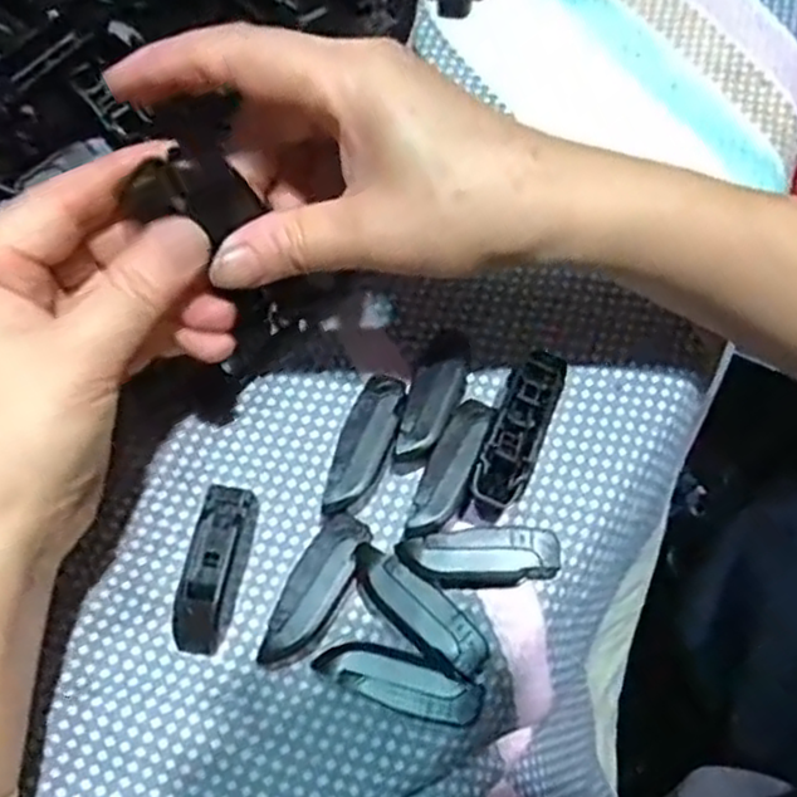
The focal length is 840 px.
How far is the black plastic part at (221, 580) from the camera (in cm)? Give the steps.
Opposite edges: (237, 487), (189, 653)
Physical span ≈ 6.0 cm
Span in pixels = √((237 − 189)² + (653 − 487)²) = 173 px
Distance from the camera = focal length × physical span ÷ span in pixels = 840 × 6.0 ÷ 173 = 29.1 cm
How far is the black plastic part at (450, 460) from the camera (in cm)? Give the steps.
Opposite edges: (476, 400), (426, 534)
Physical span ≈ 5.1 cm
Span in pixels = √((476 − 426)² + (534 − 400)²) = 143 px
Distance from the camera = focal length × physical span ÷ span in pixels = 840 × 5.1 ÷ 143 = 30.0 cm
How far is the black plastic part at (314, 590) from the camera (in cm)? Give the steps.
Opposite edges: (350, 516), (275, 666)
Physical span ≈ 5.7 cm
Span in pixels = √((350 − 275)² + (666 − 516)²) = 168 px
Distance from the camera = focal length × physical span ÷ span in pixels = 840 × 5.7 ÷ 168 = 28.5 cm
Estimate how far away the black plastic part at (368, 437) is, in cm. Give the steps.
Opposite edges: (390, 376), (339, 513)
Physical span ≈ 5.4 cm
Span in pixels = √((390 − 339)² + (513 − 376)²) = 146 px
Distance from the camera = focal length × physical span ÷ span in pixels = 840 × 5.4 ÷ 146 = 31.1 cm
